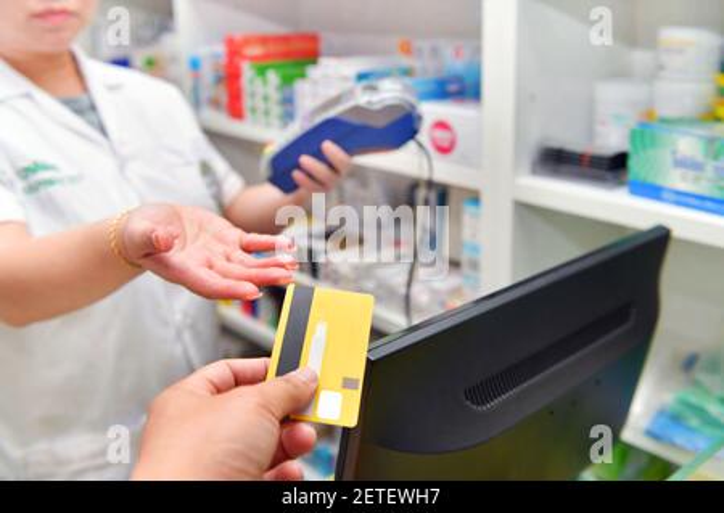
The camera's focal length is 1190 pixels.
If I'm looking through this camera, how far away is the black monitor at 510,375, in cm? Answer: Around 91.4 centimeters.
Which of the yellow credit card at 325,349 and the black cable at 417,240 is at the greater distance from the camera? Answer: The black cable.
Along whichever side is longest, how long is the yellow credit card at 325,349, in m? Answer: Around 0.096 meters.
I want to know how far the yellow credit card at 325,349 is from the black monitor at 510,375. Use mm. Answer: Around 168 millimeters.
